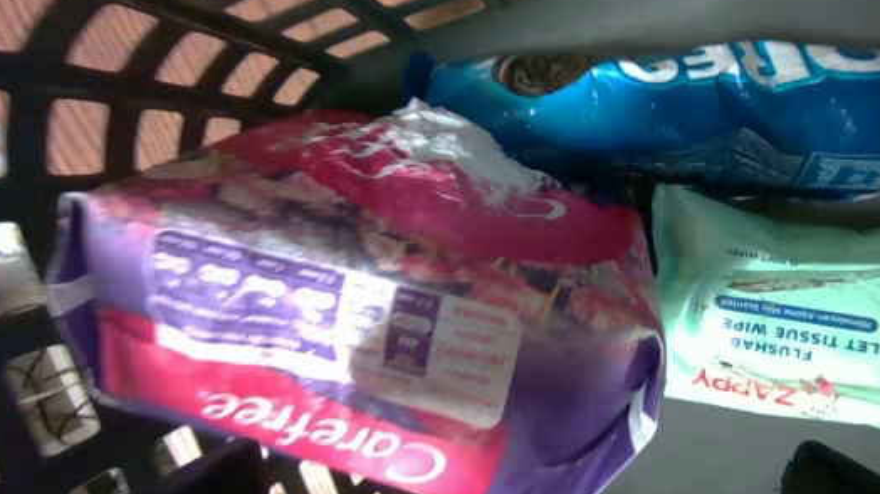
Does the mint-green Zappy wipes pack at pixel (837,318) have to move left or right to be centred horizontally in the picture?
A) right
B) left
B)
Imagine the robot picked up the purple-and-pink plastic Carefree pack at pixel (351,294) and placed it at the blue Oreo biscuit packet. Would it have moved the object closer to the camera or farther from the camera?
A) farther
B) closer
A)
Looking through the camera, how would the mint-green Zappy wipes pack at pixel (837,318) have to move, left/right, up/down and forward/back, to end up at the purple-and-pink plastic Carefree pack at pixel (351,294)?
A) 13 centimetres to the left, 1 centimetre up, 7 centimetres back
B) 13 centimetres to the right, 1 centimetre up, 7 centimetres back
A)
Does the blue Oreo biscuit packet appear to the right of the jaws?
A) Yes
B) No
A)
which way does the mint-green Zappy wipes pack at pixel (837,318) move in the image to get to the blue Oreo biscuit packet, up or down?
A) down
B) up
B)
